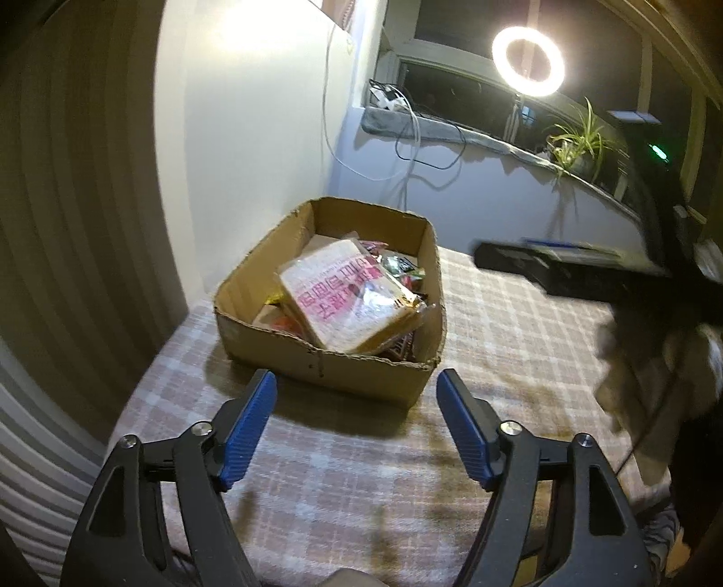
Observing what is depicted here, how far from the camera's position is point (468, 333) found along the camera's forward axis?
0.29 metres

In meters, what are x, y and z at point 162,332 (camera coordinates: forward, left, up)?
(0.296, 0.251, -0.040)

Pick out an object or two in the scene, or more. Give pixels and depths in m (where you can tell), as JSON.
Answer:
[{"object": "checked tablecloth", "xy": [361, 487], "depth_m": 0.157}, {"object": "shallow cardboard box", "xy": [325, 368], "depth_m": 0.183}, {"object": "ring light", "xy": [528, 61]}, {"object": "potted plant", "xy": [575, 144]}]

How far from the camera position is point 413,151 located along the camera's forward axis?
2.263 ft

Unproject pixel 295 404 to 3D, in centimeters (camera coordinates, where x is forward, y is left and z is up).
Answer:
(20.1, 4.7, -7.9)

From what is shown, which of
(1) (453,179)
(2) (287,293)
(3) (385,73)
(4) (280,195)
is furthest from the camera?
(3) (385,73)

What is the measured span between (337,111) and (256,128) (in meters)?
0.38

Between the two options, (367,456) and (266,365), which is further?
(266,365)

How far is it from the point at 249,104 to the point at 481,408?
1.185 ft

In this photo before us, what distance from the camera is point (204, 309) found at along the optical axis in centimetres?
26.3

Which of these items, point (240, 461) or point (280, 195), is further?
point (280, 195)

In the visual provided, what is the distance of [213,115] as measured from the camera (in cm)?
20.4

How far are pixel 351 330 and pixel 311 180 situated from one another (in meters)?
0.47

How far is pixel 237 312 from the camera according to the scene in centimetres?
22.4

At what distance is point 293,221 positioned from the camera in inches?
12.83

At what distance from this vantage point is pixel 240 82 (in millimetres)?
217

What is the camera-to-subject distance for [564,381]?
251mm

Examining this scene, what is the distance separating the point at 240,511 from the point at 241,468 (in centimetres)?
11.1
